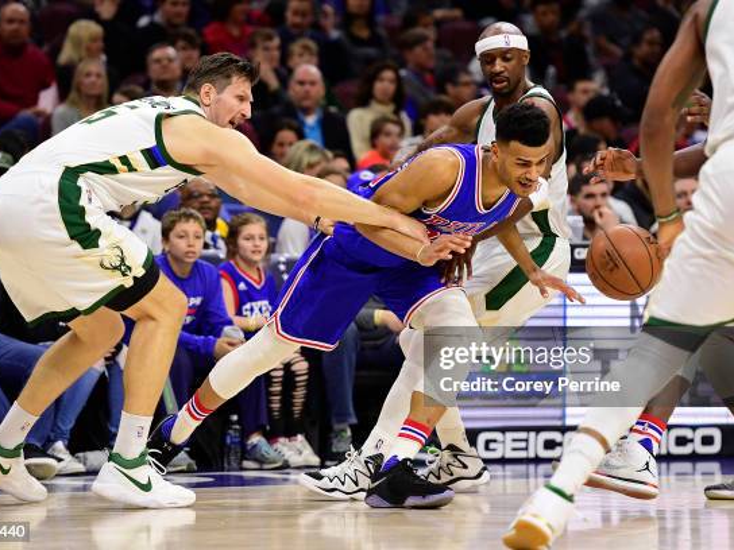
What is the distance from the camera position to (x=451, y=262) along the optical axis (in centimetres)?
1162

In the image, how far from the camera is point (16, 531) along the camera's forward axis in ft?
31.2

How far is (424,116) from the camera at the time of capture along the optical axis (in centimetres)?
2202

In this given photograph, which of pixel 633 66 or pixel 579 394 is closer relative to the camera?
pixel 579 394

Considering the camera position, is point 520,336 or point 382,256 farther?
point 520,336

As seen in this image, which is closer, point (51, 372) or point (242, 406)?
point (51, 372)

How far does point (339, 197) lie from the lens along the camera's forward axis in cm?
1034

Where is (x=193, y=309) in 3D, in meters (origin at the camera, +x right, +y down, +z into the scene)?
(-1.00, 0.20, 15.59)

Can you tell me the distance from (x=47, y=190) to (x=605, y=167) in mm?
2219

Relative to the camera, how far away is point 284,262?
1672 centimetres

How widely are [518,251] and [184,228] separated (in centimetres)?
346

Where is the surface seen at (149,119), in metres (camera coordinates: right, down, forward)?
(-0.89, -0.64, 10.99)

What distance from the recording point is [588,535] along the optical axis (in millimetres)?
9341

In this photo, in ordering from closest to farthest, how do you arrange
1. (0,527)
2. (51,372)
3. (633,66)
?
1. (0,527)
2. (51,372)
3. (633,66)

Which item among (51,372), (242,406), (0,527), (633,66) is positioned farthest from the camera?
(633,66)

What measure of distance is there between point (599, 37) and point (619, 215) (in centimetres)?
1046

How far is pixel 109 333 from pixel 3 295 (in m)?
3.88

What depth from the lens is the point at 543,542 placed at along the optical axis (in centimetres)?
770

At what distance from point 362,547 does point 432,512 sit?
83.3 inches

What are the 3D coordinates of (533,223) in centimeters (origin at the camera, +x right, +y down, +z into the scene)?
(82, -26, 1327)

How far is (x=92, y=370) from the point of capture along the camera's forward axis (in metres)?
15.0

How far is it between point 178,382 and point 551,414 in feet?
8.24

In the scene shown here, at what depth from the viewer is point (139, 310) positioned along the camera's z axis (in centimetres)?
1128
